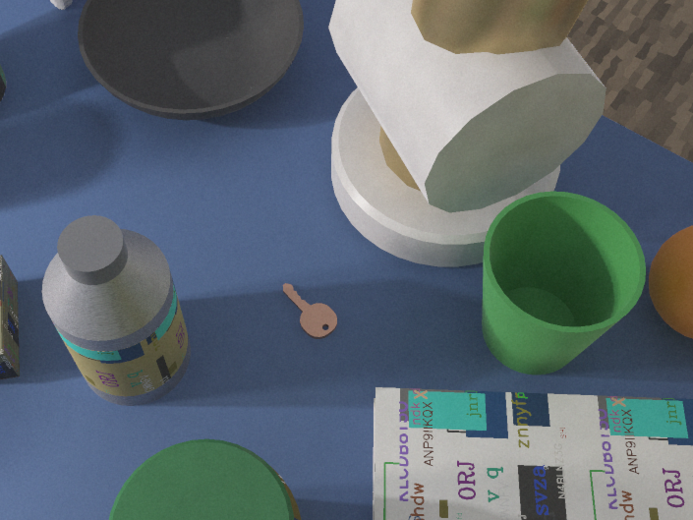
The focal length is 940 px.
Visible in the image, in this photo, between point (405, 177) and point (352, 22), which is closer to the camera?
point (352, 22)

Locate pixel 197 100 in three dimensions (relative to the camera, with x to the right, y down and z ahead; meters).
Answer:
(-0.100, -0.107, 0.626)

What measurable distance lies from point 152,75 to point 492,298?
0.295 m

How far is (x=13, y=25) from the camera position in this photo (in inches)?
25.95

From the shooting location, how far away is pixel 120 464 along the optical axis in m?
0.508

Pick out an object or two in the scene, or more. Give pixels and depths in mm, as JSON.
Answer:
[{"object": "key", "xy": [313, 315], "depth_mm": 552}, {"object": "bottle", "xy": [117, 311], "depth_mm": 443}, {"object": "cup", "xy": [555, 279], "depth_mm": 553}, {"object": "bowl", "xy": [191, 34], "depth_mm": 654}]

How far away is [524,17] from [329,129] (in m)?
0.210

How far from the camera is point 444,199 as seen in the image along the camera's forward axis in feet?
1.660

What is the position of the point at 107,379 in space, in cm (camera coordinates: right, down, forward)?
(-12.6, 6.3, 49.1)

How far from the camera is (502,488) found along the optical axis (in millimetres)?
491

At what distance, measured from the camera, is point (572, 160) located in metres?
0.616

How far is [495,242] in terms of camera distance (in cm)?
50.2

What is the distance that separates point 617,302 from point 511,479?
108 millimetres

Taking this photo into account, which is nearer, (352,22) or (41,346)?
(352,22)

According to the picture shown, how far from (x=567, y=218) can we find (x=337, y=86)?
0.204 metres

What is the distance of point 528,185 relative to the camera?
53.9 centimetres

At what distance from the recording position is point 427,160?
473 mm
